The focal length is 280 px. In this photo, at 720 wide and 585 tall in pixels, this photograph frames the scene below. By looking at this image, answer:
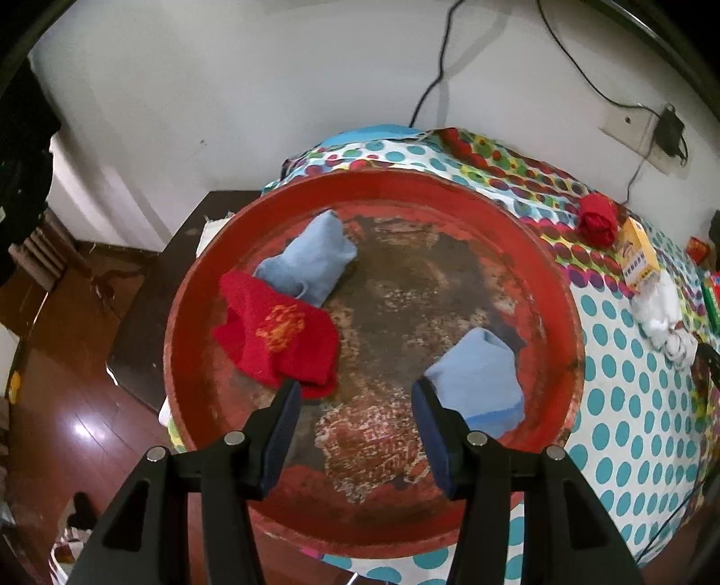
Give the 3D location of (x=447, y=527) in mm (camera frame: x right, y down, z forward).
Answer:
(53, 127, 118)

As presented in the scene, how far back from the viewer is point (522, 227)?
0.214 meters

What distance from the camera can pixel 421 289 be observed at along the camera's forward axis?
23.0 centimetres

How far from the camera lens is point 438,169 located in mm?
294

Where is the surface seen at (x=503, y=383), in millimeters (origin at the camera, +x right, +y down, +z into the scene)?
(91, 46, 150)

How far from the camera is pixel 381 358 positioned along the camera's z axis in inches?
7.97

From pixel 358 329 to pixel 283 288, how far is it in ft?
0.215

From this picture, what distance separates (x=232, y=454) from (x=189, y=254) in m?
0.529

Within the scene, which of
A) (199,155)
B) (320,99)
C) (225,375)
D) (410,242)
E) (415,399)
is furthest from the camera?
(199,155)

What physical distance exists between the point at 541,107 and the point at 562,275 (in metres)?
0.279

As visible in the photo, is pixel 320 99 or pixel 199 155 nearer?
pixel 320 99

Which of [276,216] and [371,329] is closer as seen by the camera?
[371,329]

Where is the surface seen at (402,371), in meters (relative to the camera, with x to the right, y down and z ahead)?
(0.034, 0.045, 0.196)

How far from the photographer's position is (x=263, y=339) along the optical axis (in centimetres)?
15.9

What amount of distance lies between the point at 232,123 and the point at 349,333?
48.8cm

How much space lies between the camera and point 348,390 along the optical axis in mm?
192

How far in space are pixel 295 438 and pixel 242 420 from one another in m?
0.043

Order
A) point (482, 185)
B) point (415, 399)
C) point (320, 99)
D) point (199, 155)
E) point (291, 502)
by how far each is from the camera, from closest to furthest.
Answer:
point (415, 399), point (291, 502), point (482, 185), point (320, 99), point (199, 155)

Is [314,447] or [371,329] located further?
[371,329]

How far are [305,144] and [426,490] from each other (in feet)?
1.710

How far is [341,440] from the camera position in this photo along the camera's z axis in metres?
0.174

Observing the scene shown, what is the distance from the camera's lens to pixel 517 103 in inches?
10.19

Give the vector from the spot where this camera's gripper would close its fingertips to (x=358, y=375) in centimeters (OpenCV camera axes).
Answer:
(0.2, 1.3, 6.6)

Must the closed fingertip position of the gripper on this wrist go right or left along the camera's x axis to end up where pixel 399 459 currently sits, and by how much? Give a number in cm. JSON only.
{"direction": "right", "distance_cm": 3.0}

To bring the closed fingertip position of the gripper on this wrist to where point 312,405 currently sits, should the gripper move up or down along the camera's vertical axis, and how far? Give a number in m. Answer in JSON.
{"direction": "down", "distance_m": 0.033}

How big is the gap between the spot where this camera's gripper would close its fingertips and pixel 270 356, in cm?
5.6

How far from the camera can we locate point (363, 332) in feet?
0.701
